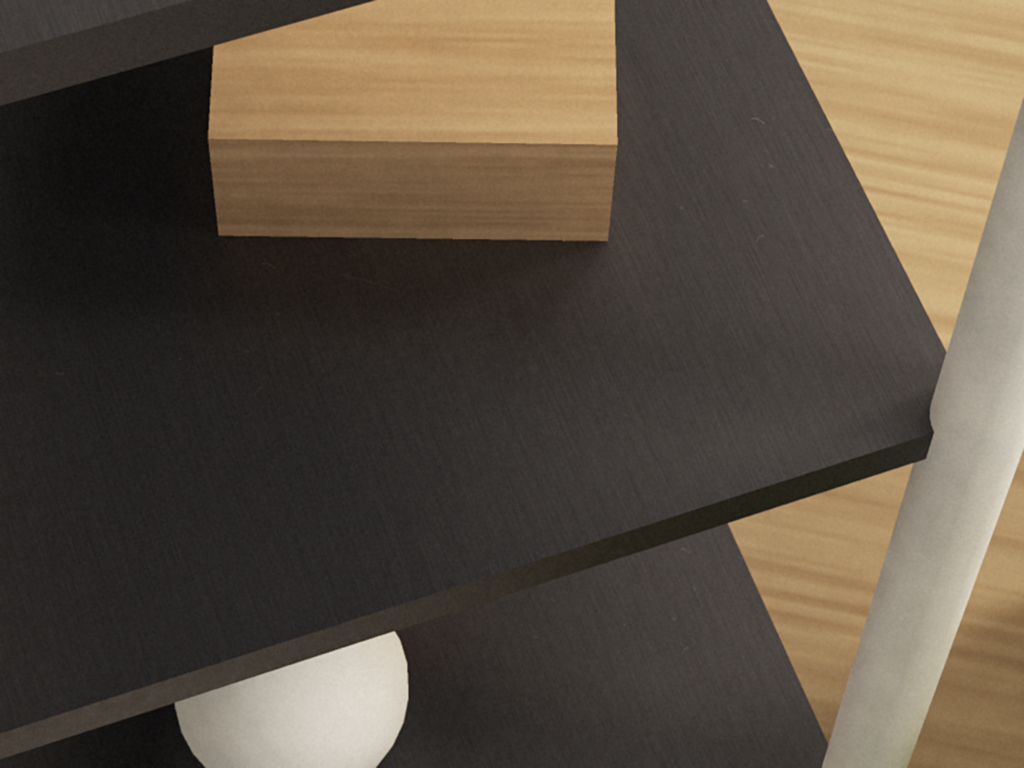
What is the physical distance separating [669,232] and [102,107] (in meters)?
0.119

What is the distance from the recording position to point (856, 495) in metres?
0.807

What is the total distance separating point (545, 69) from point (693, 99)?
50mm

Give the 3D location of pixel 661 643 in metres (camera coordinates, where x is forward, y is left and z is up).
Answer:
(0.772, -0.039, -0.067)

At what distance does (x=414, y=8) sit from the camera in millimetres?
584

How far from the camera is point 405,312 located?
589 mm

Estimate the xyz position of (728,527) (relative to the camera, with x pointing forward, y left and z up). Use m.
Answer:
(0.789, -0.057, -0.038)

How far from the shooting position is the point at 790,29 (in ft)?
2.901

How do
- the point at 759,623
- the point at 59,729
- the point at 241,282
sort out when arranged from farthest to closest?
the point at 759,623 → the point at 241,282 → the point at 59,729

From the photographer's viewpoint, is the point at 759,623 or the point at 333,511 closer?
the point at 333,511

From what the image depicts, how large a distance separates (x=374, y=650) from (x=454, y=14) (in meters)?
0.191

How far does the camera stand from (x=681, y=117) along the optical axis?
61.4 centimetres

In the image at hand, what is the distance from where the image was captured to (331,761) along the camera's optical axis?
710 mm

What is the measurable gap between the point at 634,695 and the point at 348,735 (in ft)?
0.293

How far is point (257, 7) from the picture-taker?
388mm

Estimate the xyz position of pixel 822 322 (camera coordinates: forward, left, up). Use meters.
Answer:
(0.590, -0.061, 0.012)

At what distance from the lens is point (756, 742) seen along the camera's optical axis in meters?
0.758

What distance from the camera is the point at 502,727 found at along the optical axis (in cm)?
75.9

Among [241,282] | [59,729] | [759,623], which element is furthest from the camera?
[759,623]

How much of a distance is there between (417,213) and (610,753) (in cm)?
21.4

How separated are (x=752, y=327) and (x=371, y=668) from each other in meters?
0.167

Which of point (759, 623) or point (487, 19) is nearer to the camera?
point (487, 19)
